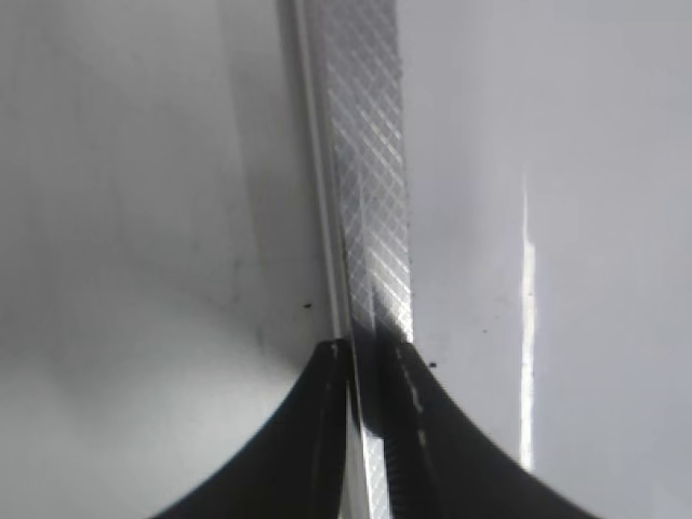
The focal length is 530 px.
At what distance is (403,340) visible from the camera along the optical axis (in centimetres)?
11.7

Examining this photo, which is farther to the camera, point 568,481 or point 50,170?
point 568,481

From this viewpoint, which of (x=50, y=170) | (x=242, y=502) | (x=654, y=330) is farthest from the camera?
(x=654, y=330)

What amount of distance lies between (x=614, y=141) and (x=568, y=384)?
0.213 ft

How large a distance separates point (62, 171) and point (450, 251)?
0.080 meters

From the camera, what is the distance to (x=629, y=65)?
11.9 centimetres

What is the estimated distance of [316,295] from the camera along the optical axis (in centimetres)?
11.8

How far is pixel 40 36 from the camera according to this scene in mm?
89

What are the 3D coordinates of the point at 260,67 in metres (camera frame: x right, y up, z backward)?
(-0.016, 0.033, -0.101)

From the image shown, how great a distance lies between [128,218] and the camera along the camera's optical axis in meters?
0.103

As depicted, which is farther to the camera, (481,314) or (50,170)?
(481,314)

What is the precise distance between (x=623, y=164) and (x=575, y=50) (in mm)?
31

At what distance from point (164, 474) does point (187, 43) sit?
0.092m

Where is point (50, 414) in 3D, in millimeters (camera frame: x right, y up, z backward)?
(-60, -35, -109)

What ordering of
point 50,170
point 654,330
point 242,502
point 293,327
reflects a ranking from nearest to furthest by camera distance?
point 242,502, point 50,170, point 293,327, point 654,330

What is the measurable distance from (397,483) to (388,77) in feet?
0.249

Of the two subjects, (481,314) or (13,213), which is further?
(481,314)

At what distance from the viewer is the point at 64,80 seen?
0.093 m

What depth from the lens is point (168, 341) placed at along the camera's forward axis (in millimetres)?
112

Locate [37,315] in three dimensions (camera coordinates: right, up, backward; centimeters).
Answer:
(-6.0, -1.4, -10.3)

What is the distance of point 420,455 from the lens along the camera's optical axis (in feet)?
0.248

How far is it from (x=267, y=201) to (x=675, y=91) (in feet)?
0.323

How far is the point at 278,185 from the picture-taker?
0.355ft
